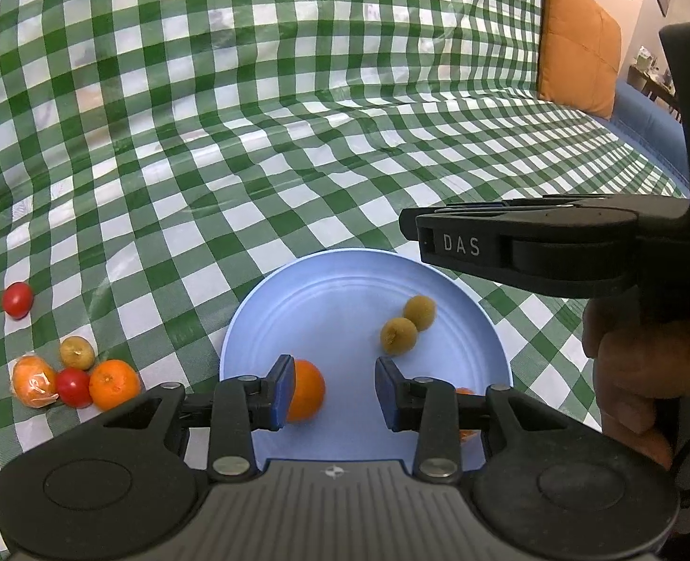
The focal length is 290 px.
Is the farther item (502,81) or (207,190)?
(502,81)

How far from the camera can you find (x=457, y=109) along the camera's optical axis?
1.582ft

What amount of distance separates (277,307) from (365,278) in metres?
0.066

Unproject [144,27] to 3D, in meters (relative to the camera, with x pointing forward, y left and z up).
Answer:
(0.234, 0.219, 0.277)

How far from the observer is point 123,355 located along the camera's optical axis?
0.185 meters

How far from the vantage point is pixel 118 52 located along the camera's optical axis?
0.234m

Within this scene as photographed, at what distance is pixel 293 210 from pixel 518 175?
0.978 feet

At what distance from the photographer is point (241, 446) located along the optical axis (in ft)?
0.214

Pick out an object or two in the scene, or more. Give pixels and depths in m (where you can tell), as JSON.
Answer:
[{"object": "brownish fruit", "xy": [76, 352], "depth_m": 0.167}, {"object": "checked cloth", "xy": [300, 153], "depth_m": 0.335}, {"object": "orange cushion", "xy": [579, 43], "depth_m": 0.538}, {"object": "blue plate", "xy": [347, 284], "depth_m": 0.235}, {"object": "red tomato", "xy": [73, 387], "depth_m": 0.152}, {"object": "lone tomato", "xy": [16, 300]}]

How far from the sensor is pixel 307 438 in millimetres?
176

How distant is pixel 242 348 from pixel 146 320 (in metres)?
0.078

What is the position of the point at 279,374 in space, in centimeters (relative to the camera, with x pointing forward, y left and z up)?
(11.1, 2.3, -3.3)

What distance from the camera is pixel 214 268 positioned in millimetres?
234

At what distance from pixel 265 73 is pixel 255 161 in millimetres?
150

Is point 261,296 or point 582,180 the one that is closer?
point 261,296

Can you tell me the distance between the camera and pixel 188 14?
25.3cm

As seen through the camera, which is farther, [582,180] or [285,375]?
[582,180]

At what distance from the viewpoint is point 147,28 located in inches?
9.29
